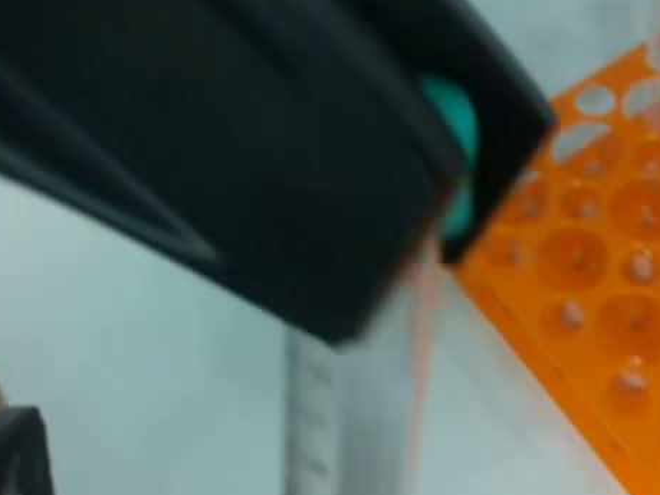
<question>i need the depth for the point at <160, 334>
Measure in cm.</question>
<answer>Around 42.5 cm</answer>
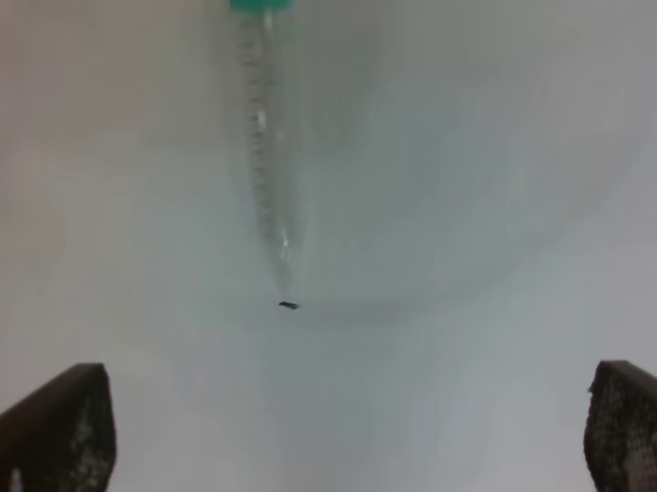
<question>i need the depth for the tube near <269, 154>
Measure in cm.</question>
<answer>Around 24.6 cm</answer>
